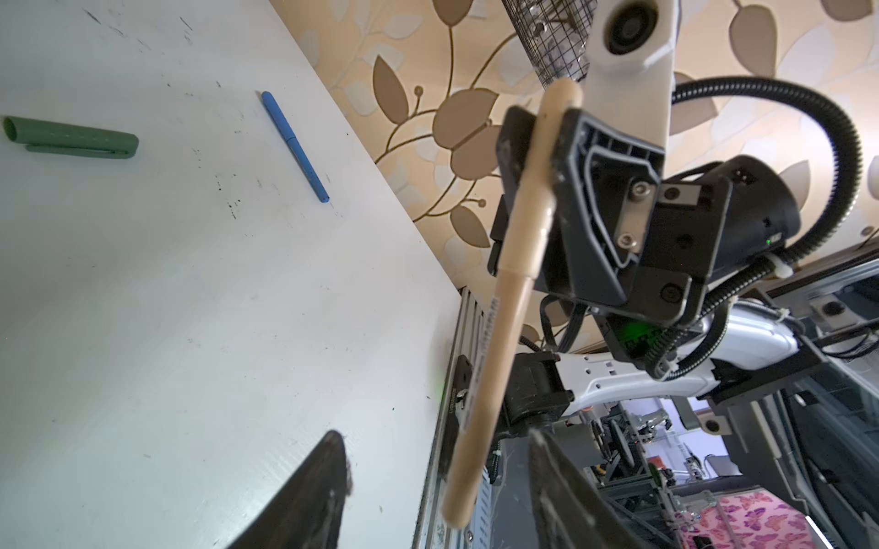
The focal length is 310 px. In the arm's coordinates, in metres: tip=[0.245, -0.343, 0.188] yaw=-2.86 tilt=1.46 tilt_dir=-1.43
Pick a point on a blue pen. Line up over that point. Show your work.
Blue pen: at (294, 144)
Where the gripper would land: below the image
Gap right in the image ≈ -0.095 m
Gap up in the image ≈ 0.347 m
Image right, in the arm's axes = (cos(yaw), sin(yaw)) = (cos(-2.86), sin(-2.86)) = (-0.961, -0.278)
Image up, in the arm's axes = (-sin(yaw), cos(yaw)) = (0.278, -0.961)
Move = gap right · image right + gap up · image up = -0.095 · (-0.961, -0.278) + 0.347 · (0.278, -0.961) = (0.188, -0.307) m
Target = tip + move = (0.245, -0.343) + (0.188, -0.307) = (0.433, -0.650) m
Length of the move = √(0.188² + (-0.307)²) = 0.360 m
Lined up before the move (within 0.02 m)? 0.360 ≥ 0.02, so no
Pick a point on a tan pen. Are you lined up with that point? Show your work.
Tan pen: at (504, 333)
Where the gripper would land: below the image
Gap right in the image ≈ -0.008 m
Gap up in the image ≈ 0.021 m
Image right, in the arm's axes = (cos(yaw), sin(yaw)) = (cos(-2.86), sin(-2.86)) = (-0.961, -0.278)
Image up, in the arm's axes = (-sin(yaw), cos(yaw)) = (0.278, -0.961)
Move = gap right · image right + gap up · image up = -0.008 · (-0.961, -0.278) + 0.021 · (0.278, -0.961) = (0.014, -0.018) m
Target = tip + move = (0.245, -0.343) + (0.014, -0.018) = (0.259, -0.361) m
Length of the move = √(0.014² + (-0.018)²) = 0.023 m
Lined up (within 0.02 m)? 0.023 ≥ 0.02, so no
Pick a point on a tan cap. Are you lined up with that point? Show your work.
Tan cap: at (537, 190)
Where the gripper would land: below the image
Gap right in the image ≈ -0.030 m
Gap up in the image ≈ 0.043 m
Image right, in the arm's axes = (cos(yaw), sin(yaw)) = (cos(-2.86), sin(-2.86)) = (-0.961, -0.278)
Image up, in the arm's axes = (-sin(yaw), cos(yaw)) = (0.278, -0.961)
Move = gap right · image right + gap up · image up = -0.030 · (-0.961, -0.278) + 0.043 · (0.278, -0.961) = (0.041, -0.033) m
Target = tip + move = (0.245, -0.343) + (0.041, -0.033) = (0.286, -0.376) m
Length of the move = √(0.041² + (-0.033)²) = 0.053 m
Lined up (within 0.02 m)? 0.053 ≥ 0.02, so no
